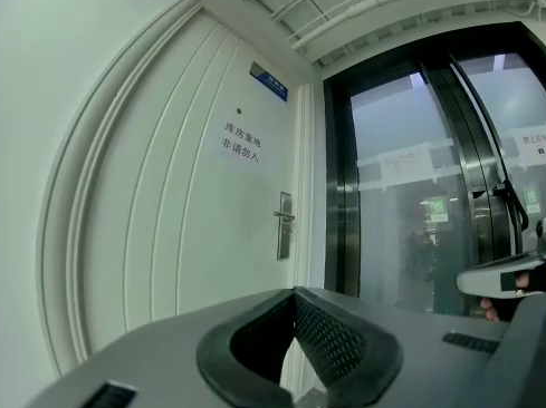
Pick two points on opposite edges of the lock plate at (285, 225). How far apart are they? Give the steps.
Actual size: about 33.3 cm
Opposite edges: (283, 192), (286, 257)
Apparent size = sqrt((286 - 283)^2 + (257 - 192)^2) = 65 px
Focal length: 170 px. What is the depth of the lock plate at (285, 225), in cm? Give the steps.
Distance = focal length * actual size / apparent size = 170 * 33.3 / 65 = 87.1 cm
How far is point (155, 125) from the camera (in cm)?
43.2
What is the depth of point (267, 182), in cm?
78.1
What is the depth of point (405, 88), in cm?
95.4
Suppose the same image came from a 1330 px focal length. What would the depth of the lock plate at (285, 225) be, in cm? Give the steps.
Distance = focal length * actual size / apparent size = 1330 * 33.3 / 65 = 681.4 cm
